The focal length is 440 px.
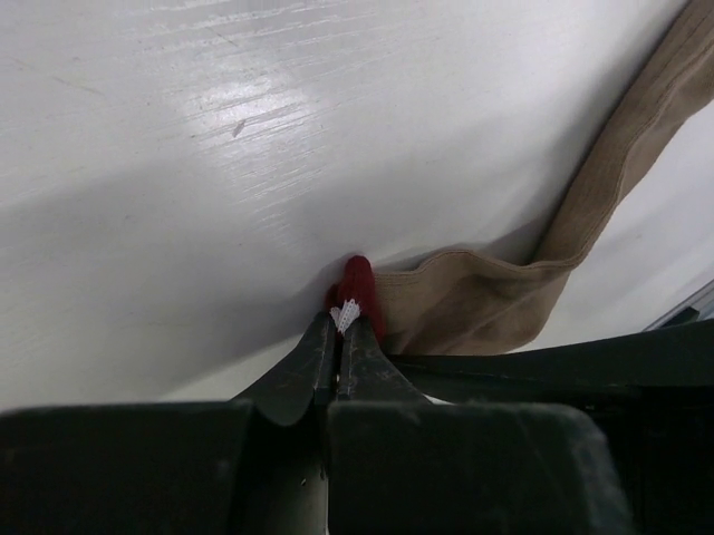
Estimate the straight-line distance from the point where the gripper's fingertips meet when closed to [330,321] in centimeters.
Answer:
1.8

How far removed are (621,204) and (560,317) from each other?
0.07m

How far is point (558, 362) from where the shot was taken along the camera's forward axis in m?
0.13

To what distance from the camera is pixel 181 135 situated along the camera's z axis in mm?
94

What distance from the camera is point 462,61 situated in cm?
12.4

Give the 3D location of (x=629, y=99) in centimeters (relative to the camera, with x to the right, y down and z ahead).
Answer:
(10.6, -6.8, 17.0)

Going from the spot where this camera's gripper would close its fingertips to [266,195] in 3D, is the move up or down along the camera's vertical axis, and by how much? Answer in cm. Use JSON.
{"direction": "up", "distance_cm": 3.6}

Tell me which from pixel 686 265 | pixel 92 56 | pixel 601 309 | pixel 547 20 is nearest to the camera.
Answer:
pixel 92 56

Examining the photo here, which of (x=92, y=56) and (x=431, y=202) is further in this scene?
(x=431, y=202)

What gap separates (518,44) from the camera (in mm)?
131

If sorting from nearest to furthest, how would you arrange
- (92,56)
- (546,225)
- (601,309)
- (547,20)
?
(92,56)
(547,20)
(546,225)
(601,309)

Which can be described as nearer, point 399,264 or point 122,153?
point 122,153

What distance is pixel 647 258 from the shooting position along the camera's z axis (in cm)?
29.0

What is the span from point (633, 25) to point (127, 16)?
16.5 cm

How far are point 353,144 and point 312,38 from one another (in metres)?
0.03

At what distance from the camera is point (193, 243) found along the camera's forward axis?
0.11 metres

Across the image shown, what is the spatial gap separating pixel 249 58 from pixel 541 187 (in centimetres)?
13.1

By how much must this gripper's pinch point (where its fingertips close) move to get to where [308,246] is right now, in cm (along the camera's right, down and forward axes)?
(-1.0, -2.4, -1.9)

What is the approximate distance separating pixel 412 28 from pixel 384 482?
111mm

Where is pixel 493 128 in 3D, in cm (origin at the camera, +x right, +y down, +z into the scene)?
(4.5, -4.8, 14.5)

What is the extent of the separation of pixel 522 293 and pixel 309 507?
5.68 inches

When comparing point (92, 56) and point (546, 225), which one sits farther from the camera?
point (546, 225)

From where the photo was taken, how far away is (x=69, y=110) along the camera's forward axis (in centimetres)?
8.1

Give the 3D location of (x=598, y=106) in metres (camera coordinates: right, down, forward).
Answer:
(0.094, -0.066, 0.170)

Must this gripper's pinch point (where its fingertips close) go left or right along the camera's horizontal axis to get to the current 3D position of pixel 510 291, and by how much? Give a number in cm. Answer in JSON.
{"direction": "right", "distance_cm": 6.9}

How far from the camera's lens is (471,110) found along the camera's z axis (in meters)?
0.14

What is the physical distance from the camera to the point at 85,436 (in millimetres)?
33
